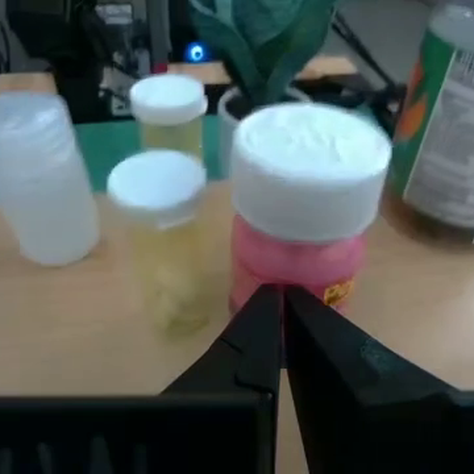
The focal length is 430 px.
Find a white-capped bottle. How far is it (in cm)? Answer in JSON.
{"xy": [19, 125], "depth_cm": 14.3}
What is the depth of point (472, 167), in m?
0.155
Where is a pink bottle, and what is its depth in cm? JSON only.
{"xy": [311, 153], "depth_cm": 9.6}
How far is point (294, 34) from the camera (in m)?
0.354
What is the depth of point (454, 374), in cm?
14.2
